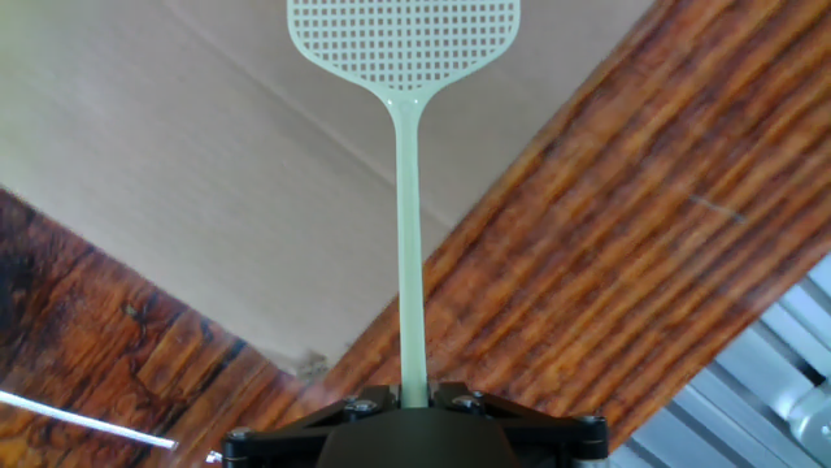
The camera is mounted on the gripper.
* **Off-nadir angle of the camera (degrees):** 20
